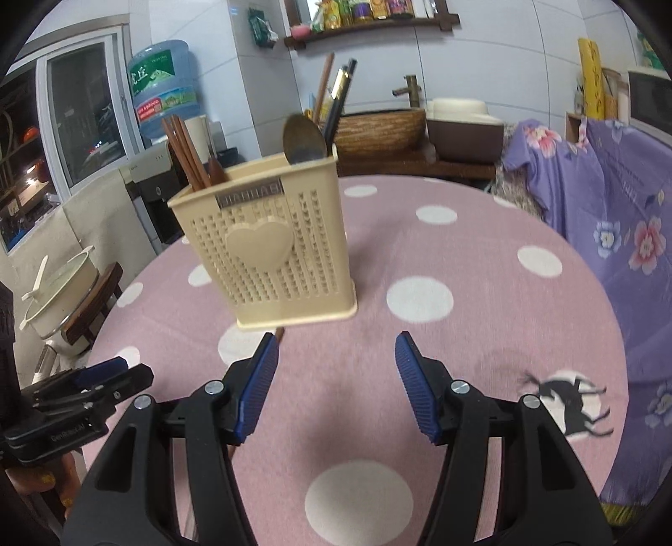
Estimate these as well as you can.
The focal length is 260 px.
Query: Point (x=196, y=228): more than 47 centimeters from the lens or not?
Result: no
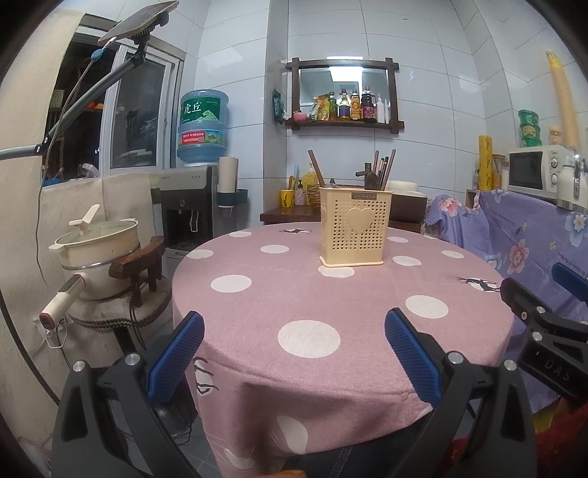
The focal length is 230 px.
Query: Point (x=284, y=325): more than 40 centimeters from the lens or not?
Result: no
